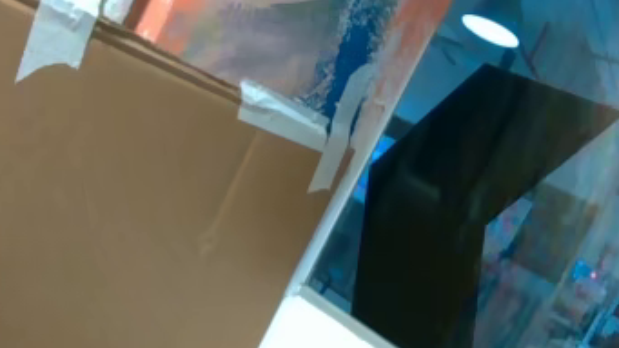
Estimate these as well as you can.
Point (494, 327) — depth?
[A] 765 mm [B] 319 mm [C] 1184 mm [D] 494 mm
[A] 765 mm
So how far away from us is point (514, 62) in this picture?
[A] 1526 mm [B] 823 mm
[B] 823 mm
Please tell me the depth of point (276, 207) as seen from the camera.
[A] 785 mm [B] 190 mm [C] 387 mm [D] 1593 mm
[A] 785 mm
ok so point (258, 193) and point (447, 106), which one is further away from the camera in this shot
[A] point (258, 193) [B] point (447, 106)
[B] point (447, 106)
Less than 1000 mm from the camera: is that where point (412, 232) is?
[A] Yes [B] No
[A] Yes
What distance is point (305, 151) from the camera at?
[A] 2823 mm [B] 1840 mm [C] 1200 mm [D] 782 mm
[D] 782 mm
